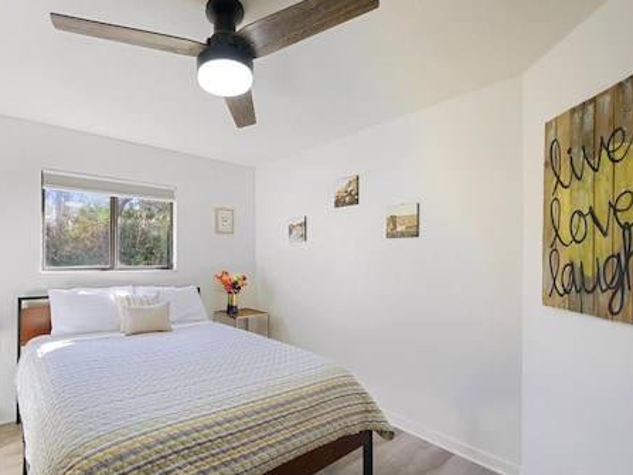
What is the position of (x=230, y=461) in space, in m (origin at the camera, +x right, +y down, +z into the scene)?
(-0.36, 0.92, 1.32)

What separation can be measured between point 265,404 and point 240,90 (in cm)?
148

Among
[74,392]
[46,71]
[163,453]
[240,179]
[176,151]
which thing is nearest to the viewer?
[163,453]

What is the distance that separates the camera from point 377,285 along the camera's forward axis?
297 centimetres

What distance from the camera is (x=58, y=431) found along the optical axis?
3.77 ft

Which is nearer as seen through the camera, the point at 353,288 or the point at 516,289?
the point at 516,289

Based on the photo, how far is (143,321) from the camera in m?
2.53

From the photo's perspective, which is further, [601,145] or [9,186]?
[9,186]

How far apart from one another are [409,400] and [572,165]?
6.36 feet

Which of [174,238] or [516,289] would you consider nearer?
[516,289]

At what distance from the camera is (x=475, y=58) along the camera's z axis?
6.73 ft

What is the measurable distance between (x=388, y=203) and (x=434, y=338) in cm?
110

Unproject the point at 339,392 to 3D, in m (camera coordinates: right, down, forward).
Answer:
(0.11, 0.85, 1.87)

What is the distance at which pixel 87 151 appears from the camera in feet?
9.34

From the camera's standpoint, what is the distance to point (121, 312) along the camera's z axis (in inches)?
102

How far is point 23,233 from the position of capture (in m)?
2.48

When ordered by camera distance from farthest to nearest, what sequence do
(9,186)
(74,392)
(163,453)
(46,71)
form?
1. (9,186)
2. (46,71)
3. (74,392)
4. (163,453)

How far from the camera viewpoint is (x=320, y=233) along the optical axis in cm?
345

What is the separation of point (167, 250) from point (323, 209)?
1.76m

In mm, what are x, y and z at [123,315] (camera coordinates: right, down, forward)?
(-1589, 641, 2527)

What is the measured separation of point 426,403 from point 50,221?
3.51 metres

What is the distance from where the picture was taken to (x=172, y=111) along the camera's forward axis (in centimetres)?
245

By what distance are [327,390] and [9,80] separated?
2713mm
